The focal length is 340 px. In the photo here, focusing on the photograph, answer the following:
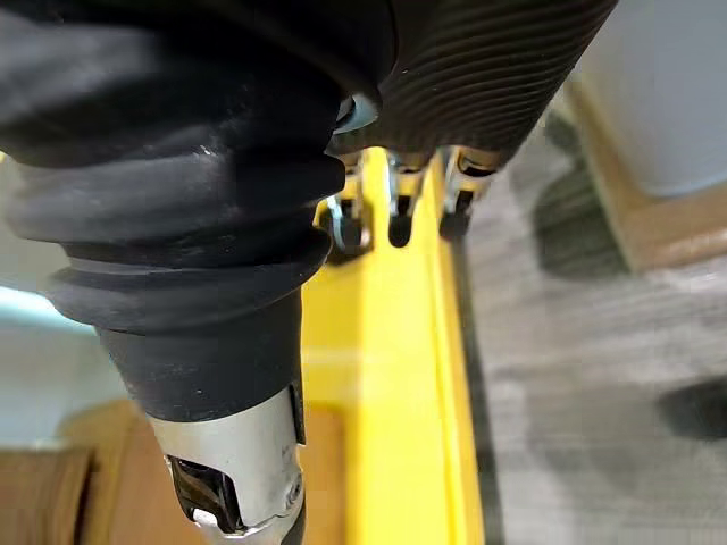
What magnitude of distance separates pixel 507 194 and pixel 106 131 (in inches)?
28.55

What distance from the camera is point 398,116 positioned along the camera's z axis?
8.6 centimetres

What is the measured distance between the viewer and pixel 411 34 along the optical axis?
0.209 feet

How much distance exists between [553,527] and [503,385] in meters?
0.201

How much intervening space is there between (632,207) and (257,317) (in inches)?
18.92

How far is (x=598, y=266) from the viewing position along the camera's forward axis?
53.3cm

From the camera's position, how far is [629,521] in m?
0.434

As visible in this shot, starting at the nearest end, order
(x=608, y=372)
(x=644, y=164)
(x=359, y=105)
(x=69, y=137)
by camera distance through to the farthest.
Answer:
(x=69, y=137) < (x=359, y=105) < (x=644, y=164) < (x=608, y=372)

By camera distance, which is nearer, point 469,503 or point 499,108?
point 499,108

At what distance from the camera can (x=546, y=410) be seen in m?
0.529

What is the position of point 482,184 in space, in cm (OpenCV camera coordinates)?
(5.1, -4.1, 13.8)

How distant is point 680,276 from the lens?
0.460 meters

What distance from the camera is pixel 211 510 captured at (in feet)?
0.229

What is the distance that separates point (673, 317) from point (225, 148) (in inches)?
23.78

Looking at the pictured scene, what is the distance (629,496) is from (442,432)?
266 millimetres

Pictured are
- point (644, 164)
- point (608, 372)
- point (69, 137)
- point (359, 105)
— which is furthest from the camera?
point (608, 372)

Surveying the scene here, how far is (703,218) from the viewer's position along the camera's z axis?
1.232 ft

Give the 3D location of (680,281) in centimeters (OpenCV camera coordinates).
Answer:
(44.0, -0.8, 45.9)

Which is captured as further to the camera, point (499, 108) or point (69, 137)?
point (499, 108)

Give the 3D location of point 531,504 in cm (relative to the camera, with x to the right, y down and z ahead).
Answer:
(26.2, 32.3, 50.9)

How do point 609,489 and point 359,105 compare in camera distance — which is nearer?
point 359,105

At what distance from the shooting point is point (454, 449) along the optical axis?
0.420m
